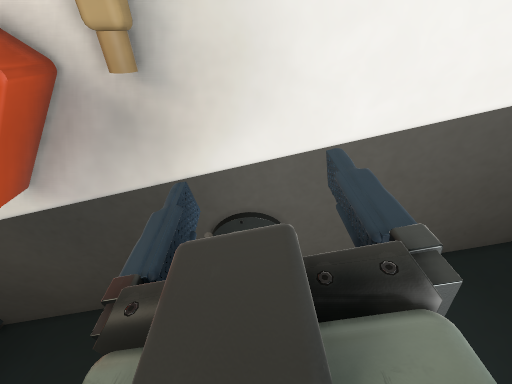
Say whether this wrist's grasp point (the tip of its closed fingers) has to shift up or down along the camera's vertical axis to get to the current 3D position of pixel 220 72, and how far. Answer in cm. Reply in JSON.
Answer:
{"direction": "up", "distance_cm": 11.1}

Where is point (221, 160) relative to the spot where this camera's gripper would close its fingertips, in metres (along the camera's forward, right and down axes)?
(0.119, -0.044, -0.032)

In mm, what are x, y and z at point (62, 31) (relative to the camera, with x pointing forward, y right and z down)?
(199, -171, -142)

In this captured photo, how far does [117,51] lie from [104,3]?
0.101ft

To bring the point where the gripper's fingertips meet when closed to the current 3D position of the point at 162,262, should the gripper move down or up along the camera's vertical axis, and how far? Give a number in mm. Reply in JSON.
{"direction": "down", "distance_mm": 39}

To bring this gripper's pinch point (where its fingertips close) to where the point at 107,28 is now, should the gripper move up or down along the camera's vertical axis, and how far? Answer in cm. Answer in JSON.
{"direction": "up", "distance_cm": 12.2}

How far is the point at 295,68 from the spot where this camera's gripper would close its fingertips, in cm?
13.7

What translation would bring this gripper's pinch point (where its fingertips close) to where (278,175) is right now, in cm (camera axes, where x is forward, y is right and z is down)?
(97.7, 11.2, -7.7)

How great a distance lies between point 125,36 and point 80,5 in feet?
0.102

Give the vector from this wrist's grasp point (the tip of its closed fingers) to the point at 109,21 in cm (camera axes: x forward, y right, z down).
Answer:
(1.5, -11.4, -12.4)

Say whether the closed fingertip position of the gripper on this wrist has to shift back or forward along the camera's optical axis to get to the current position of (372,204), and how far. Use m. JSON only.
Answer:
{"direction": "back", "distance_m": 0.062}

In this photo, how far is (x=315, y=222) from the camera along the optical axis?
133.1 centimetres

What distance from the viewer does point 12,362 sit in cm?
161.2

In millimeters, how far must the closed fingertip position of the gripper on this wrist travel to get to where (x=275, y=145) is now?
122

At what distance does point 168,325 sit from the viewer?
0.041 meters

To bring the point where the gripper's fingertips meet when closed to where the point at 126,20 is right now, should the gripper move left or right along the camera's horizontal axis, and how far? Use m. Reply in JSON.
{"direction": "left", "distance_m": 0.106}

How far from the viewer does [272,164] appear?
3.602ft

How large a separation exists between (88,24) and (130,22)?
31 millimetres

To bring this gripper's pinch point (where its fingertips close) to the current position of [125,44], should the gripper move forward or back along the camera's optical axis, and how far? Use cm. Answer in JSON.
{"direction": "forward", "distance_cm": 3.1}

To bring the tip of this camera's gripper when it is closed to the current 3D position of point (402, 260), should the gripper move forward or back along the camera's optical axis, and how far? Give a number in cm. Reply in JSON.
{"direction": "back", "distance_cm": 9.4}
